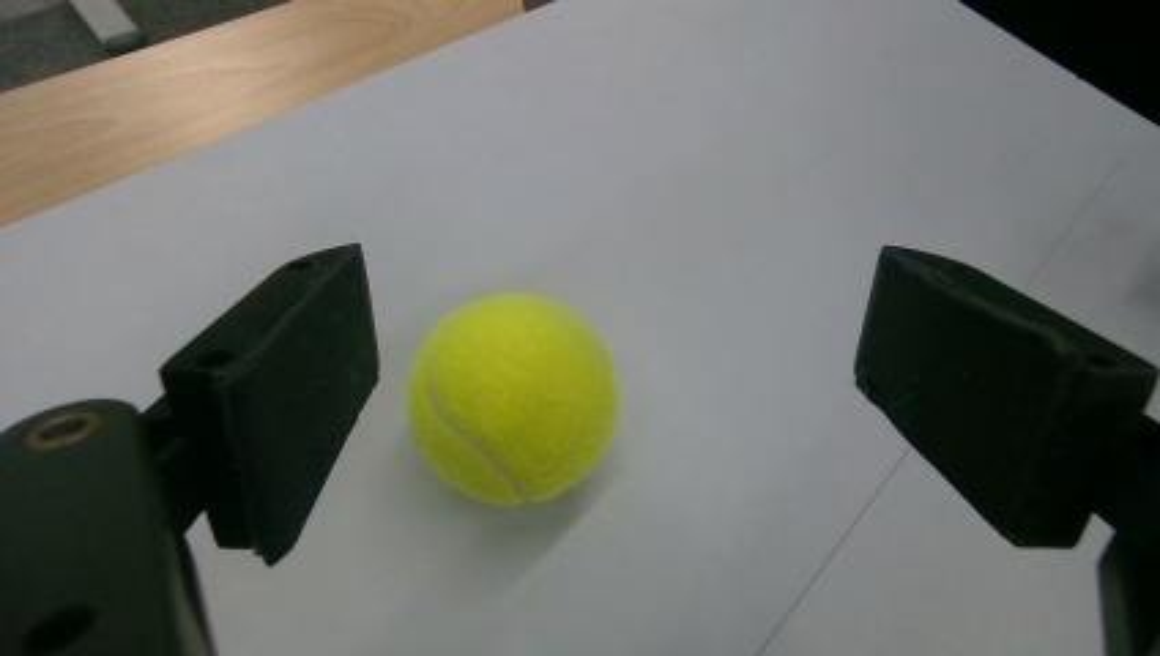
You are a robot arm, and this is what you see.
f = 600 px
How wide is the yellow tennis ball at column 512, row 397, for grasping purposes?
About 2.4 in
From the camera, how far is the yellow tennis ball at column 512, row 397?
About 6.3 in
